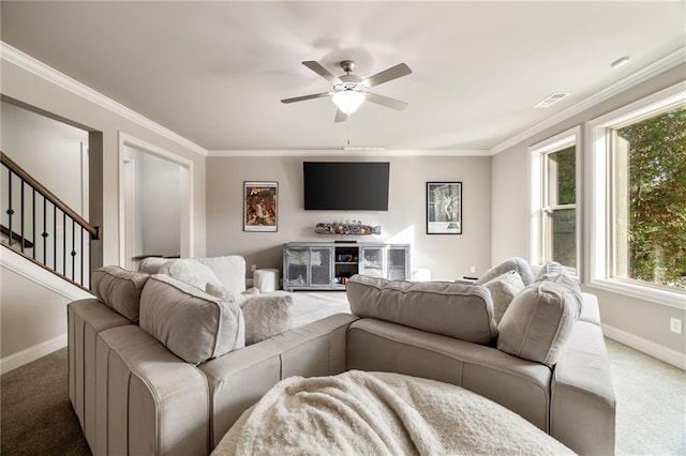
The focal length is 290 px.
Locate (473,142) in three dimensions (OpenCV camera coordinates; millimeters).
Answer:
(2059, -1347, 4598)

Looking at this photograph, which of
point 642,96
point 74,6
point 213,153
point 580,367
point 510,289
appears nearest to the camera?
point 580,367

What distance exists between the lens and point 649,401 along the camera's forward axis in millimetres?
1837

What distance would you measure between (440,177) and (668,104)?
2.85 metres

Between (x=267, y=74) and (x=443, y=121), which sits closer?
(x=267, y=74)

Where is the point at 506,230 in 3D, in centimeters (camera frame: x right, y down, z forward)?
(260, 4, 462)

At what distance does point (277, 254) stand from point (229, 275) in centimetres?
233

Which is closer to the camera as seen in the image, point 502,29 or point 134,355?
point 134,355

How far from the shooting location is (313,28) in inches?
74.8

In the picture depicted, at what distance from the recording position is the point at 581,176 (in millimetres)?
3129

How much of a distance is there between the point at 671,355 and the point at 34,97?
5529mm

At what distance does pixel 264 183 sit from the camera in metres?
5.14

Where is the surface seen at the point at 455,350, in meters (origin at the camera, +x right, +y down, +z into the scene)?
(0.42, 0.45, 1.08)

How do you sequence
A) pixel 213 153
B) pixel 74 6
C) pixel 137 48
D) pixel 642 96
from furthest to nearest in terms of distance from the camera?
pixel 213 153 → pixel 642 96 → pixel 137 48 → pixel 74 6

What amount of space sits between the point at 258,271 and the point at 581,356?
4.18 metres

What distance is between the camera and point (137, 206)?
5324mm

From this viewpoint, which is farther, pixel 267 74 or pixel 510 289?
pixel 267 74

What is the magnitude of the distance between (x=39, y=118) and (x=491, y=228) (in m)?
6.66

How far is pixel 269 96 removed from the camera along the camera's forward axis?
9.55 ft

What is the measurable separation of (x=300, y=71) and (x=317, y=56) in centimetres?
26

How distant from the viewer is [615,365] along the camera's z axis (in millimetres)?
2318

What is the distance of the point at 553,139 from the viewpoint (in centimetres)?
355

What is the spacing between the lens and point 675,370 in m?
2.22
